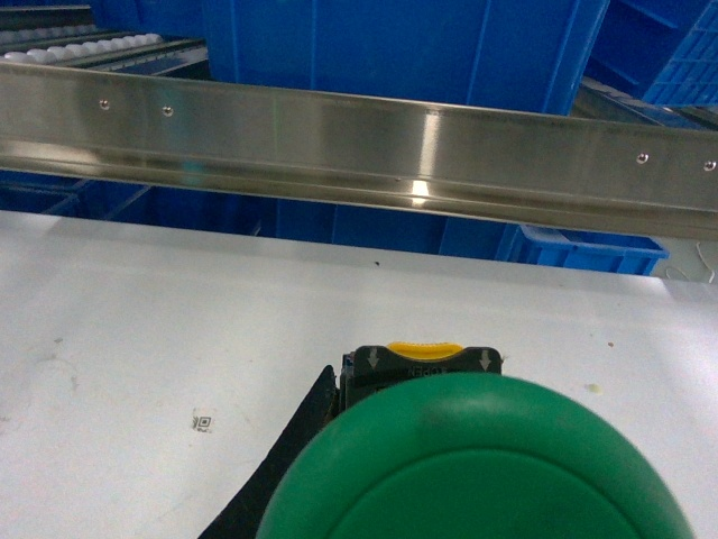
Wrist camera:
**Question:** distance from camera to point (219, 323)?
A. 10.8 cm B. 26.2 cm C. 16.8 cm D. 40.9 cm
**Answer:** D. 40.9 cm

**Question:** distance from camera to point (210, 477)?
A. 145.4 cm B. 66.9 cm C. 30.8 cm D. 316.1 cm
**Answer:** C. 30.8 cm

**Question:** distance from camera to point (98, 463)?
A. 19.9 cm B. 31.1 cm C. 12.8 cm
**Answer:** B. 31.1 cm

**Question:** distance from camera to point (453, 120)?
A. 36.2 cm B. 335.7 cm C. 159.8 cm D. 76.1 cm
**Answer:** A. 36.2 cm

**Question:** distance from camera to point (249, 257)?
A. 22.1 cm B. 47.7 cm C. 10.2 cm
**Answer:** B. 47.7 cm

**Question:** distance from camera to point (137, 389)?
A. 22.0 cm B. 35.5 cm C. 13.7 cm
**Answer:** B. 35.5 cm

